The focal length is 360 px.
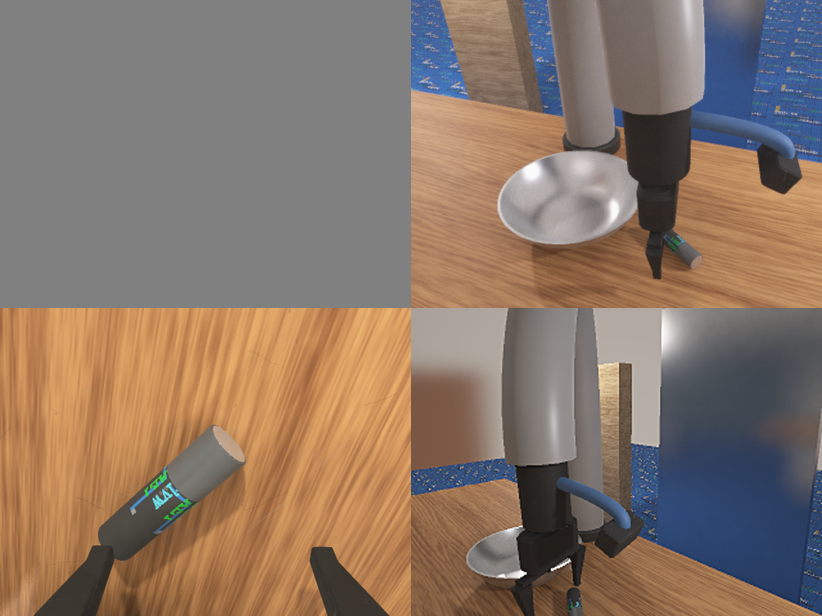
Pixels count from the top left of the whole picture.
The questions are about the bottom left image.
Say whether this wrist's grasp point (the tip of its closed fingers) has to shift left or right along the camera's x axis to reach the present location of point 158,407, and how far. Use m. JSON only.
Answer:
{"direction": "left", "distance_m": 0.019}

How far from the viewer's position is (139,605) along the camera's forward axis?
0.181 meters

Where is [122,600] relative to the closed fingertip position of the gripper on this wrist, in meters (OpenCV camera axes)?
(-0.044, 0.036, 0.048)

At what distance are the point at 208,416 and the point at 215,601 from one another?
9.5cm

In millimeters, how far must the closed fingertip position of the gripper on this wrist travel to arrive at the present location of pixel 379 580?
87

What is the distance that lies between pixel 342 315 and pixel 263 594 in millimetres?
125

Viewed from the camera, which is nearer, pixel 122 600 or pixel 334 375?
pixel 334 375

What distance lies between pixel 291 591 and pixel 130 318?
137 millimetres

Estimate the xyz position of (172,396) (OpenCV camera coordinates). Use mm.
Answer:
(-12, -24, 131)

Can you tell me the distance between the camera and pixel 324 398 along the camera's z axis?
0.128 metres

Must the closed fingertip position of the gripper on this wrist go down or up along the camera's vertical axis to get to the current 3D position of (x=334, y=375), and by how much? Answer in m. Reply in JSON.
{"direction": "up", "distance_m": 0.063}

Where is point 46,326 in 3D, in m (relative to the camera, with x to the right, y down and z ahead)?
(-0.054, -0.046, 0.122)

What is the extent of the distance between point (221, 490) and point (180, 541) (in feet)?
0.107

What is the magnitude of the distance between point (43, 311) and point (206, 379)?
0.192 ft

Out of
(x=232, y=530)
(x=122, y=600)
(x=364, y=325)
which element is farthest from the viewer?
(x=122, y=600)

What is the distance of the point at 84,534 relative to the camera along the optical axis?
162 millimetres

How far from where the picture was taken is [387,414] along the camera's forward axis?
129mm

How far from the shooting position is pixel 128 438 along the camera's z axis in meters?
0.140

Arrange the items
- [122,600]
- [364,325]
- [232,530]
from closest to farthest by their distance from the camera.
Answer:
[364,325]
[232,530]
[122,600]

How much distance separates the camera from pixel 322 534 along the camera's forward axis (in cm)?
15.5

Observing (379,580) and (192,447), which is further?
(379,580)

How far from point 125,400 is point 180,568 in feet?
0.269

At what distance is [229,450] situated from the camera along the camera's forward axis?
0.123m

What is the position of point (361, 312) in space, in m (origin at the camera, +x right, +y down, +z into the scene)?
(0.050, -0.047, 0.115)

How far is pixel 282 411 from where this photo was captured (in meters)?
0.131

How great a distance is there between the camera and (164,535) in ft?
0.525

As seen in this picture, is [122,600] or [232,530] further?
[122,600]
